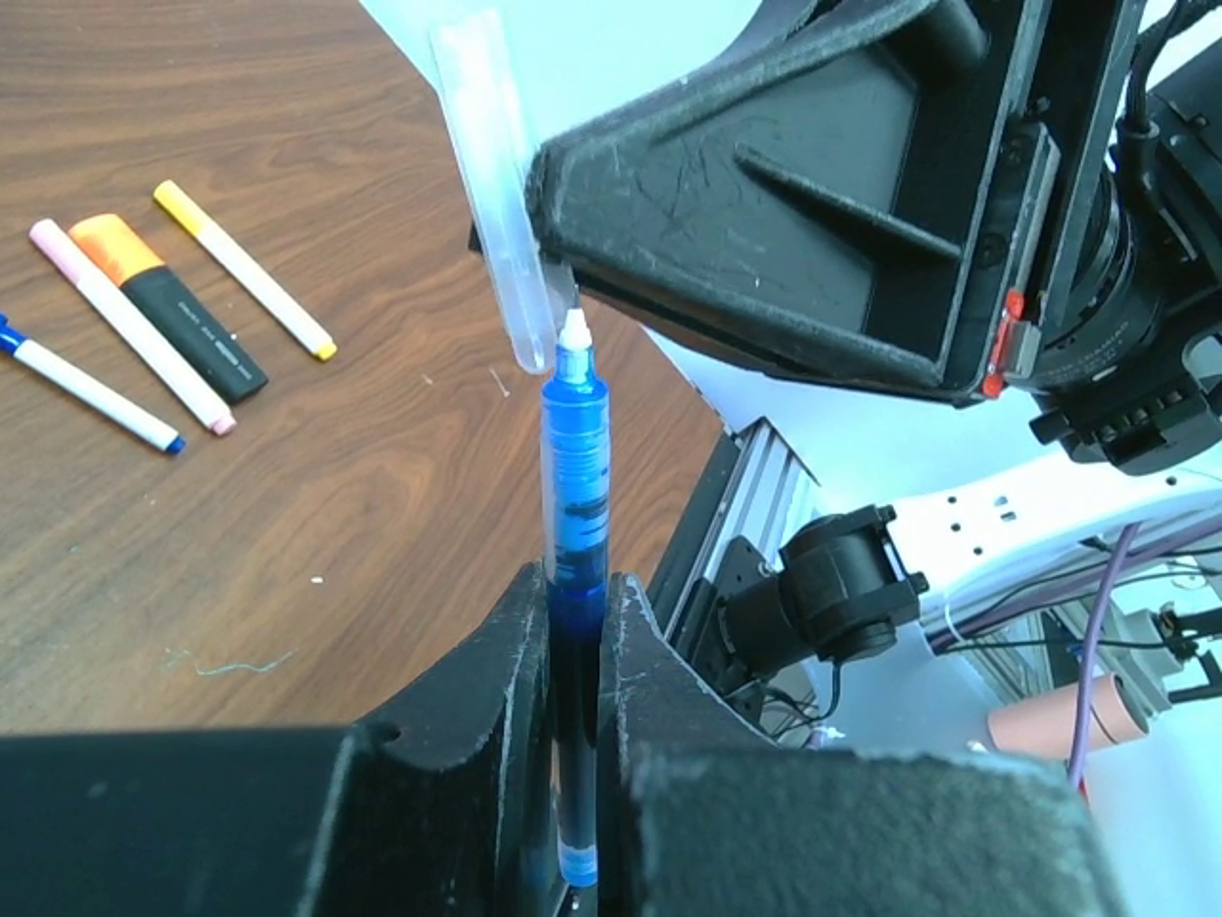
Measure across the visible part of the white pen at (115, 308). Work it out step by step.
Real size ≈ 12.6 cm
Opposite edges: (37, 224), (230, 431)
Size in pixels = sqrt((230 - 37)^2 + (431 - 224)^2) = 283 px
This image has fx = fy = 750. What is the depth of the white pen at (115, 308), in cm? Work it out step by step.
Distance = focal length * real size / size in pixels = 750 * 12.6 / 283 = 33.4 cm
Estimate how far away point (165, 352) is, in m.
0.348
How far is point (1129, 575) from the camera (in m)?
0.696
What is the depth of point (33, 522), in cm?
28.4
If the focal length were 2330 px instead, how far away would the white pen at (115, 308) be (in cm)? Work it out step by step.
Distance = focal length * real size / size in pixels = 2330 * 12.6 / 283 = 103.7 cm
